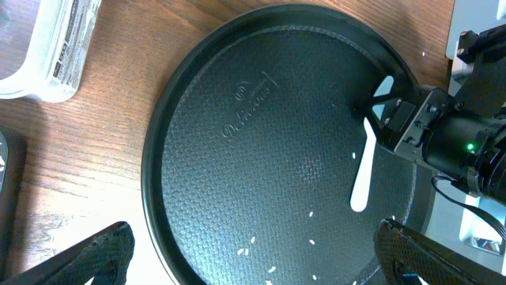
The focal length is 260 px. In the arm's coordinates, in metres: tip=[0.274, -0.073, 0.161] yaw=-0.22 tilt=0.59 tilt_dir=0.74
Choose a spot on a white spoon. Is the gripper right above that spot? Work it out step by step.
White spoon: at (362, 180)
Spot straight below the gripper: (192, 179)
Error right in the picture ~ 0.206 m
Error up in the picture ~ -0.008 m
Picture right, in the arm's axes = (cos(yaw), sin(yaw)) = (cos(-0.22), sin(-0.22)) = (0.976, -0.218)
Picture up, in the arm's axes = (-sin(yaw), cos(yaw)) = (0.218, 0.976)
Move = error right * picture right + error up * picture up = 0.206 * (0.976, -0.218) + (-0.008) * (0.218, 0.976) = (0.199, -0.053) m
New position = tip + move = (0.274, -0.073) + (0.199, -0.053) = (0.473, -0.126) m
Distance to move = sqrt(0.199**2 + (-0.053)**2) = 0.206 m
Lined up (within 0.02 m)? 0.206 >= 0.02, so no
